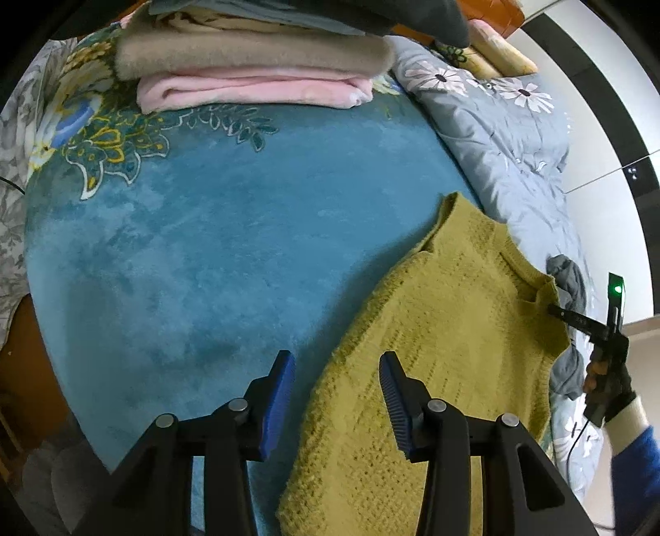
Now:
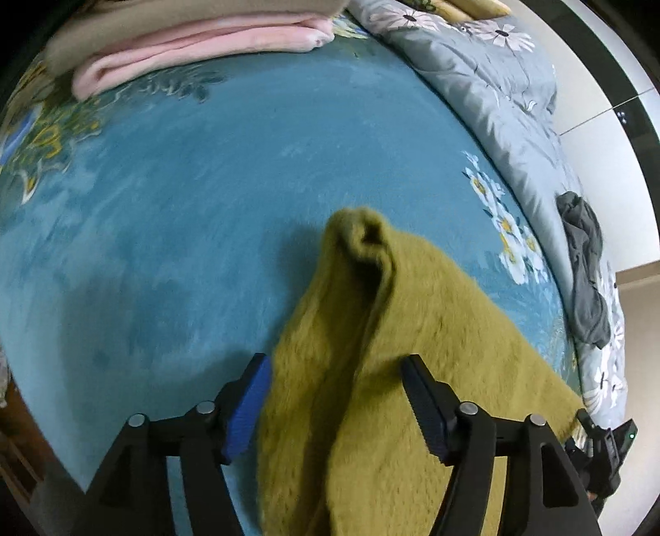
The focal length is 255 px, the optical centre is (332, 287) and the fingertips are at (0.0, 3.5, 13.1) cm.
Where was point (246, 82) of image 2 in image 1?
[295, 136]
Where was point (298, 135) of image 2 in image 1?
[334, 198]
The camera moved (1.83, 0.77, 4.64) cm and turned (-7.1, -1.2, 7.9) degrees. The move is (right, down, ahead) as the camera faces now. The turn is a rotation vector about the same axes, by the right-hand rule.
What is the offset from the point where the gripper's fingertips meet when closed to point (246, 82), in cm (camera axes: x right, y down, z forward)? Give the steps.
In image 1: (295, 136)
Lens distortion: too large to triangulate
Depth ≈ 16.7 cm
Right of the camera ≈ -7.9 cm
Down from the camera ≈ -18.9 cm
From the fingertips = (right, down, depth) - fingertips = (-7.9, -18.9, 16.7) - (0.0, 3.5, 13.1) = (-7.9, -22.4, 3.6) cm
Between the fingers? no
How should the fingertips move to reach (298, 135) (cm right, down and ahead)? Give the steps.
In image 1: (334, 198)
Lens distortion: too large to triangulate
Depth ≈ 17.6 cm
Right of the camera ≈ -2.7 cm
Down from the camera ≈ -12.2 cm
From the fingertips = (right, down, depth) - fingertips = (-2.7, -12.2, 17.6) - (0.0, 3.5, 13.1) = (-2.7, -15.7, 4.5) cm
Between the fingers? no
